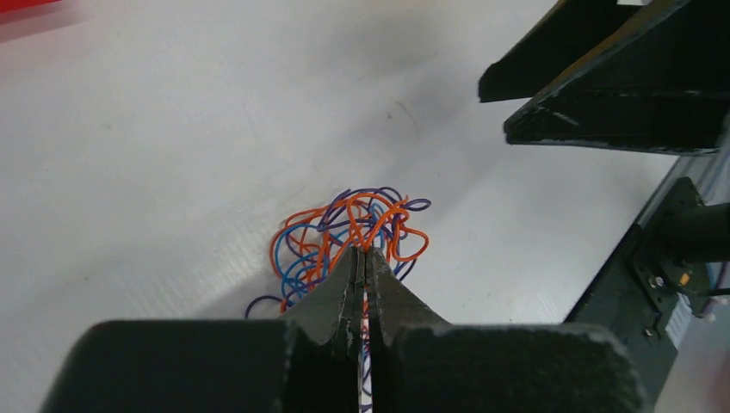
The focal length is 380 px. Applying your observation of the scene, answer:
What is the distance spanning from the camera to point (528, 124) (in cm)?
17.3

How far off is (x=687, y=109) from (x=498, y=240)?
0.18 metres

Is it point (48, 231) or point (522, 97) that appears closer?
point (48, 231)

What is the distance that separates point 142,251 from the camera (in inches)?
8.14

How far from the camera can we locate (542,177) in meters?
0.36

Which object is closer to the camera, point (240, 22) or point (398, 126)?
point (240, 22)

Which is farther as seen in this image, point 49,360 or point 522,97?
point 522,97

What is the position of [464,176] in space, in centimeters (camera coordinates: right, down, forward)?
(8.2, -2.7, 32.0)

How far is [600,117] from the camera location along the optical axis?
0.544ft

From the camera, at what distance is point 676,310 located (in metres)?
0.41

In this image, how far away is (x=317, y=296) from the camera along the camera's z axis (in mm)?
95

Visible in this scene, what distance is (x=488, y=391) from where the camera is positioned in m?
0.03

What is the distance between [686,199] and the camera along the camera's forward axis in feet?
1.52

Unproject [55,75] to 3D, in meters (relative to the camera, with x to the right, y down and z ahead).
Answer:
(-0.170, -0.072, 0.205)

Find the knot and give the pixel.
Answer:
[344, 225]

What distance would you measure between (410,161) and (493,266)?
11.3 centimetres

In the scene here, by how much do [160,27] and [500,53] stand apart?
300 mm

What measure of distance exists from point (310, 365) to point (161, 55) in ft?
0.82
